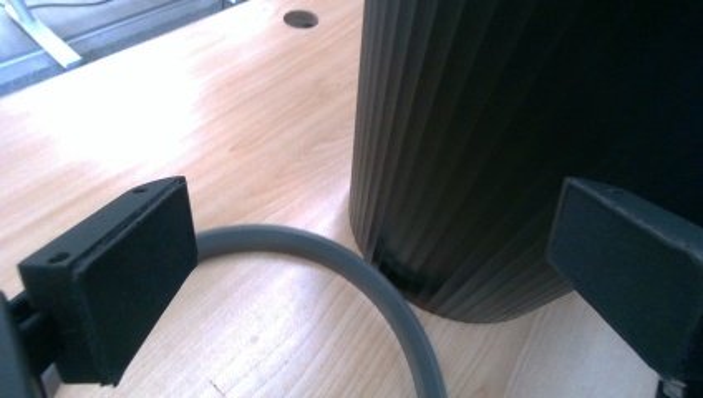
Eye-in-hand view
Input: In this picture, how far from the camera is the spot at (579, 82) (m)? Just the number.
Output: 0.110
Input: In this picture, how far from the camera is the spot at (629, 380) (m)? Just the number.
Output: 0.259
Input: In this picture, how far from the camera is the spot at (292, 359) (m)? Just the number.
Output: 0.245
